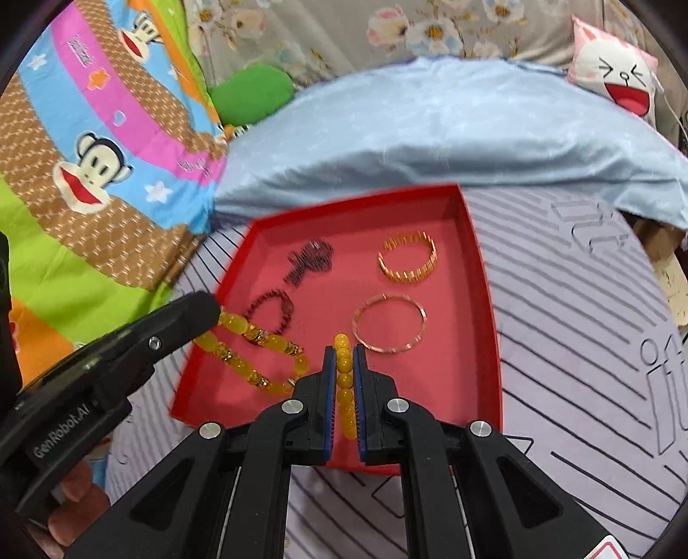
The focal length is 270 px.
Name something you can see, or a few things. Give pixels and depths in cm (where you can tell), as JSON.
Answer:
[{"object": "pink-and-white cartoon-face cushion", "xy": [615, 73]}, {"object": "bed", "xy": [581, 310]}, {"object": "bright cartoon-monkey quilt", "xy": [86, 151]}, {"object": "long pale blue pillow", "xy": [430, 129], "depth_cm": 35.5}, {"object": "yellow bead string", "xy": [255, 336]}, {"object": "shallow red rectangular tray", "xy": [480, 276], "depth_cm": 16.9}]

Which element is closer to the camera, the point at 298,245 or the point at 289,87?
the point at 298,245

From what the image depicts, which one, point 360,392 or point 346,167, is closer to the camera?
point 360,392

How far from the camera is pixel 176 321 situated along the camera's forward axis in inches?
3.62

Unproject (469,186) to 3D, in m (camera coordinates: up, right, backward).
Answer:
(0.157, 0.189, -0.355)

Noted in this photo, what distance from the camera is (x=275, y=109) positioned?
82.9cm

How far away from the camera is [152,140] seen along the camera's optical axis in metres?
0.455

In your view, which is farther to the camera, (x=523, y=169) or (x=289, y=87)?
(x=289, y=87)

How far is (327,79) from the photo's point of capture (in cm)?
86.5

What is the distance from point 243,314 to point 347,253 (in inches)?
5.21

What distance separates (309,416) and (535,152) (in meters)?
0.434

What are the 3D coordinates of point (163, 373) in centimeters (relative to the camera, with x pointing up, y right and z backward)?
(-10.8, -23.3, -26.9)

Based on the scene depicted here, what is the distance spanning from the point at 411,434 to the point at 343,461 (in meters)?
0.125

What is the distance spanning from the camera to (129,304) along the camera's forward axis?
1.106 ft

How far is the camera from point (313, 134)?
48.6cm

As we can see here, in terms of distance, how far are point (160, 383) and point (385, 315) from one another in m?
0.288

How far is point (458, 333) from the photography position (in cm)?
19.1

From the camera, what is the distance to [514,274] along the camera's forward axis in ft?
0.660
